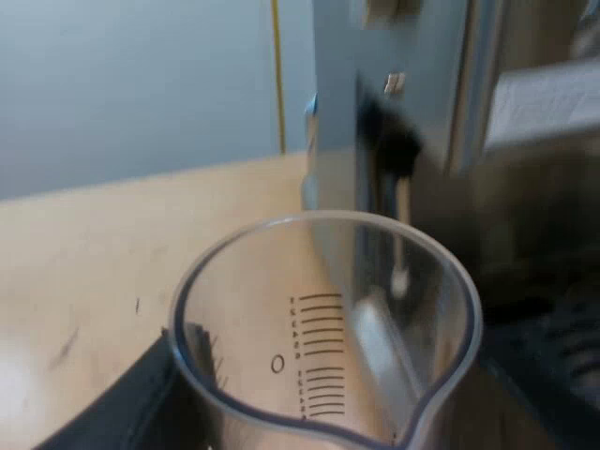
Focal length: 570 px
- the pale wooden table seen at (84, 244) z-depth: 57 centimetres
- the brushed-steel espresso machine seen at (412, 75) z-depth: 25 centimetres
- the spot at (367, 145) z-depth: 35 centimetres
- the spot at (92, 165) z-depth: 103 centimetres
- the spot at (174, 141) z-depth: 104 centimetres
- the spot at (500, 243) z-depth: 41 centimetres
